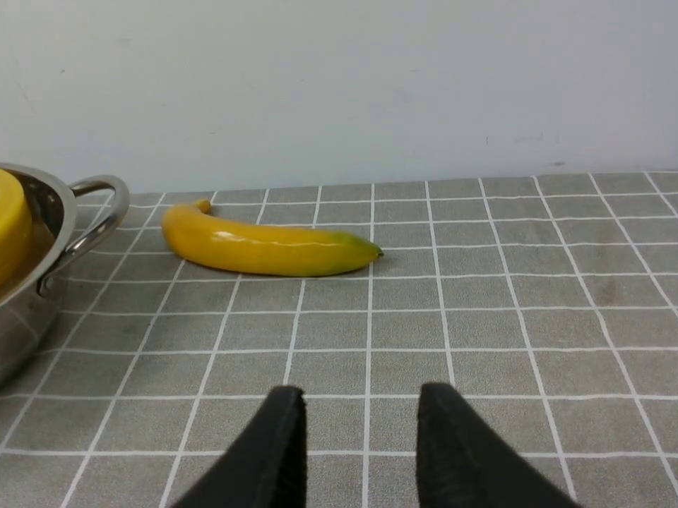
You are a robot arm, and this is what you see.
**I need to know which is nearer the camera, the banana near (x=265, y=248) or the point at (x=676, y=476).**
The point at (x=676, y=476)

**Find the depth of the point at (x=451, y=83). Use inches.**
21.3 inches

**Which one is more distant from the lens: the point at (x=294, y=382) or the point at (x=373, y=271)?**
The point at (x=373, y=271)

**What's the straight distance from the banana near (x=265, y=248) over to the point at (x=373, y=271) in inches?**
3.2 inches

